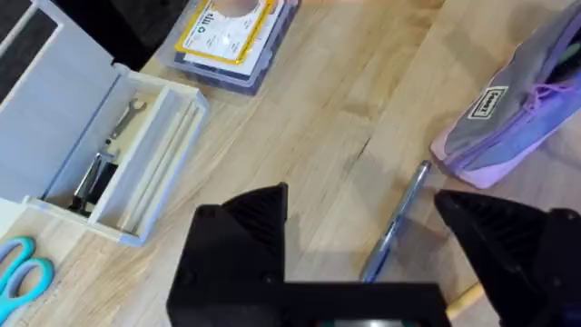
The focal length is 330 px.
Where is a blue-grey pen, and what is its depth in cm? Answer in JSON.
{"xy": [374, 263], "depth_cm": 32.1}
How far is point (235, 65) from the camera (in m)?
0.389
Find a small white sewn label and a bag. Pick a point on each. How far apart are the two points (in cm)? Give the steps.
Small white sewn label: pixel (485, 107), depth ≈ 31.0 cm
Bag: pixel (529, 100), depth ≈ 26.7 cm
Difference in the image plane ≈ 1.1 cm
Depth difference = 31.0 − 26.7 = 4.3 cm
Straight-line distance = √(difference in the image plane² + depth difference²) = √(1.1² + 4.3²) = 4.4 cm
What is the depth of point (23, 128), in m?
0.322
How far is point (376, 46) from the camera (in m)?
0.415
